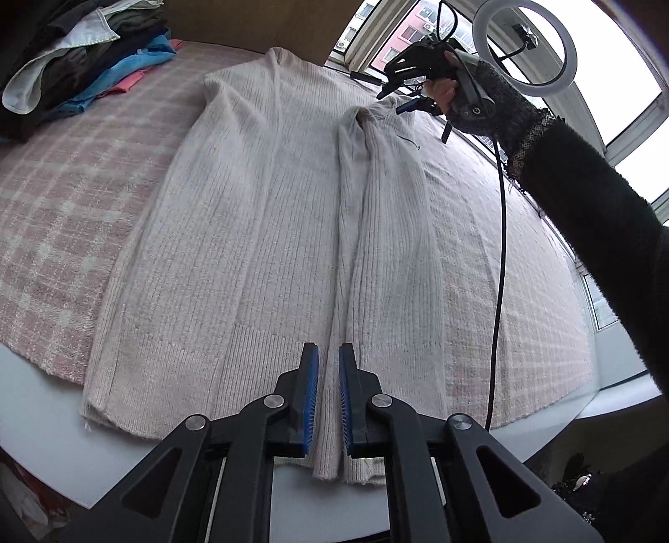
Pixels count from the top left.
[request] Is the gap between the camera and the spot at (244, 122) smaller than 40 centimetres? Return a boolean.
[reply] true
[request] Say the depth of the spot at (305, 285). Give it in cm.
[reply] 17.4 centimetres
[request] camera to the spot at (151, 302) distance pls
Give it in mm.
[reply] 118 millimetres
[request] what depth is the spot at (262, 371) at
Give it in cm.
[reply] 13.8 centimetres
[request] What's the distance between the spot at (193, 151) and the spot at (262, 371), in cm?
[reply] 16.8 centimetres
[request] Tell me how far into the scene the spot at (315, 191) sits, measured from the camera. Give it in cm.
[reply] 21.6 centimetres
